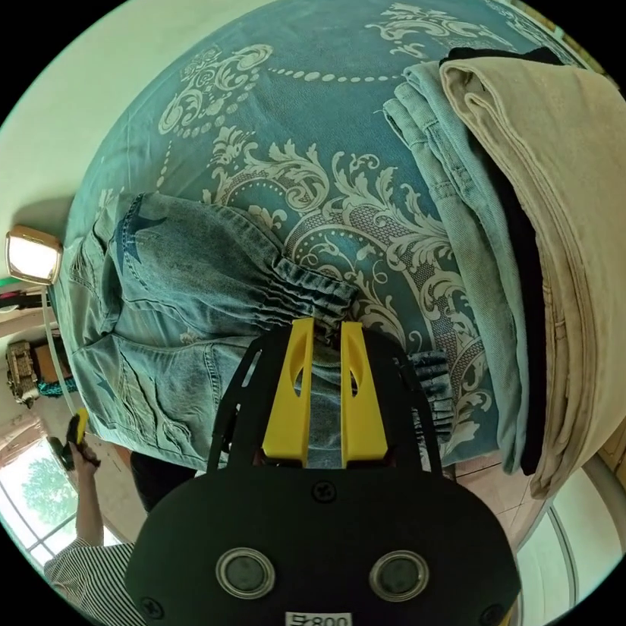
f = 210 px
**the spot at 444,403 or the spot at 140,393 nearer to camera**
The spot at 444,403 is nearer.

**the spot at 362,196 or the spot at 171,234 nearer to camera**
The spot at 362,196 is nearer.

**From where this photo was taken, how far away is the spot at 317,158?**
171 mm or so.

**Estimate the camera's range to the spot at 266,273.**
Close to 194 mm.

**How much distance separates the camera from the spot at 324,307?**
Roughly 180 mm from the viewpoint.

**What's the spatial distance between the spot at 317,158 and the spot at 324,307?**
Roughly 142 mm.

